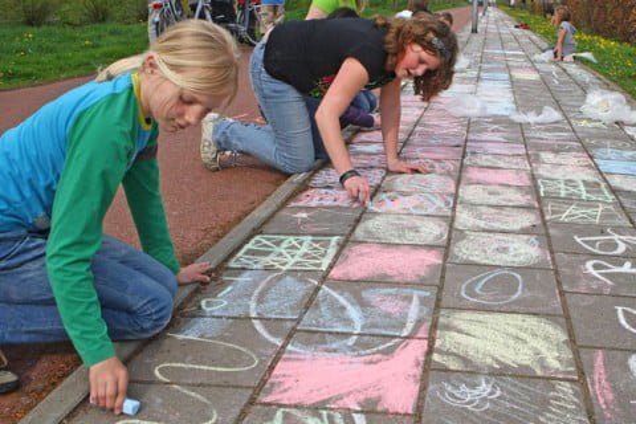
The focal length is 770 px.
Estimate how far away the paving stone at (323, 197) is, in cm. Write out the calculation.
Edges: (288, 204), (359, 204)
True span ≈ 39.8 cm
Span in pixels = 359 - 288 = 71 px
Depth = focal length × true span / span in pixels = 770 × 39.8 / 71 = 431.6 cm
